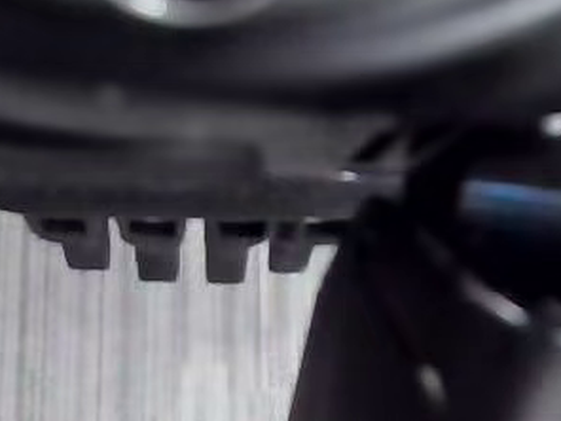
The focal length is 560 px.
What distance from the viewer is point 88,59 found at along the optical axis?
0.044 m

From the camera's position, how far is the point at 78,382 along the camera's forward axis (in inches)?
26.73

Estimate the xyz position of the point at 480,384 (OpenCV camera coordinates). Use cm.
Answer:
(1.5, 1.4, 4.5)

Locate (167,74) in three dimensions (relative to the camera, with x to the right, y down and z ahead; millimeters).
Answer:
(-9, -10, 45)

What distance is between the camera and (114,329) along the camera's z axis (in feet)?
2.381

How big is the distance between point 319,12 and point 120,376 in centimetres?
75.0

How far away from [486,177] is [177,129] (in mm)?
28

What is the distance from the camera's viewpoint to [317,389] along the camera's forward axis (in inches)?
2.37

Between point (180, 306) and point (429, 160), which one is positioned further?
point (180, 306)

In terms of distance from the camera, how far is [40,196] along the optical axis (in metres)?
0.069

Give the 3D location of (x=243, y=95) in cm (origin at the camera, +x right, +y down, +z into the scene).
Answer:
(-0.3, -0.9, 4.7)

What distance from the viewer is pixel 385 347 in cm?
5.2

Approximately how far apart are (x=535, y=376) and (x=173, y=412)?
31.39 inches

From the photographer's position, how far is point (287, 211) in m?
0.079

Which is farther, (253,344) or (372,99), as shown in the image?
(253,344)

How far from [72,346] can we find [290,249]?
0.645 metres

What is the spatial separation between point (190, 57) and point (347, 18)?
0.038 ft

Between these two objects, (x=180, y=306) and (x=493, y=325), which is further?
(x=180, y=306)

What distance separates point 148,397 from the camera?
749 mm

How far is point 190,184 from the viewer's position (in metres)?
0.063
